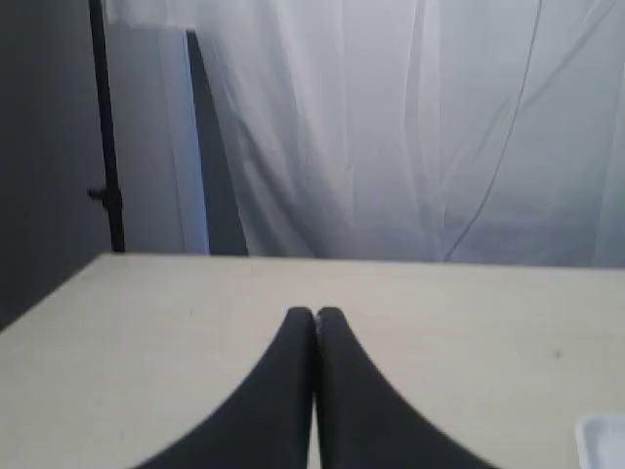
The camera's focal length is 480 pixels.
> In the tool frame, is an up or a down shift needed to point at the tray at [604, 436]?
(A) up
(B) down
B
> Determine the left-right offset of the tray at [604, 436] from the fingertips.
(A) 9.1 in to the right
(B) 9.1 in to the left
A
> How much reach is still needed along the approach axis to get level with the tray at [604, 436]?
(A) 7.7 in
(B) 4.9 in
A
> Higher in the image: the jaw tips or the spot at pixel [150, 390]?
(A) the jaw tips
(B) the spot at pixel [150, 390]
A
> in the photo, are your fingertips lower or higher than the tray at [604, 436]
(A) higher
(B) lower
A
